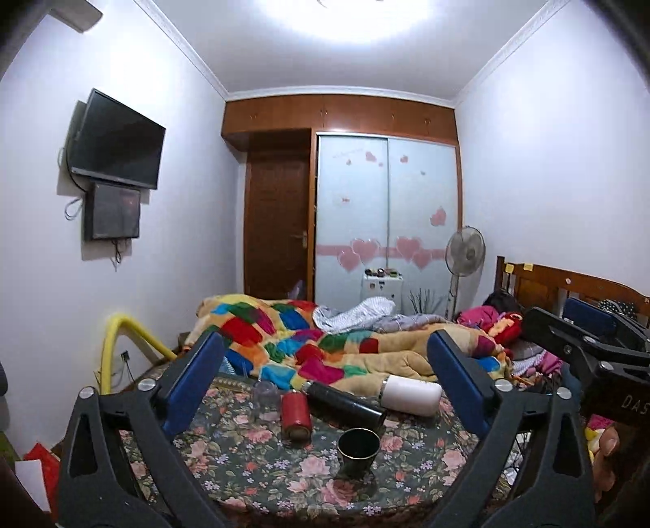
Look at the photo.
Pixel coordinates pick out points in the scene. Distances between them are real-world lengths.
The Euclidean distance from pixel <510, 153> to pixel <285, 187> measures 2.50 meters.
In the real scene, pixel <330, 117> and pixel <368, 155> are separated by 0.58 meters, point to point.
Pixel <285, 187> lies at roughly 3.00 meters from the camera.
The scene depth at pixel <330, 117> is 2.27 meters.
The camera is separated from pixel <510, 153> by 1.37 meters.
